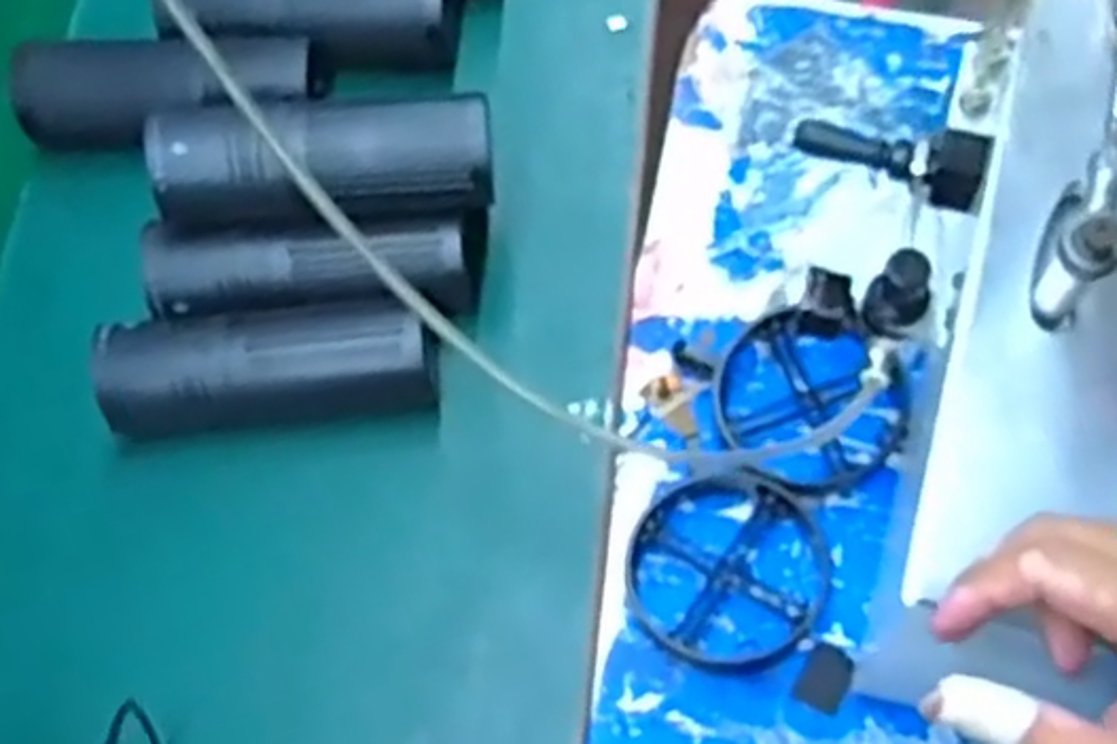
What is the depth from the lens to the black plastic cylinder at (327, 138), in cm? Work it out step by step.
Edges: (147, 171), (491, 149)
Physical size parallel to the image plane ≈ 16.5 cm
Size in the image = sqrt((491 - 147)^2 + (171 - 149)^2) = 345 px
Focal length ≈ 1280 px
Distance = focal length * physical size / size in the image = 1280 * 16.5 / 345 = 61.2 cm
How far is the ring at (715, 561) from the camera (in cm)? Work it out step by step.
Edges: (623, 572), (833, 572)
Physical size parallel to the image plane ≈ 10.5 cm
Size in the image = 833 - 623 = 210 px
Distance = focal length * physical size / size in the image = 1280 * 10.5 / 210 = 64.0 cm
